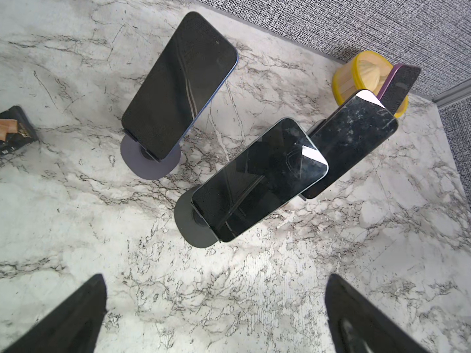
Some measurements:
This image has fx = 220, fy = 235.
How far do you reckon the blue-edged phone seen at (197, 60) is from the dark grey stand seen at (197, 233), in cm? Roughly is fine.
Answer:
approximately 21 cm
is the blue-edged phone seen at (197, 60) thinner than 3.5 cm across
Return a boolean.
Answer:
false
longest dimension the blue-edged phone seen at (197, 60)
In cm, please. Roughly is fine.
Answer:
approximately 14 cm
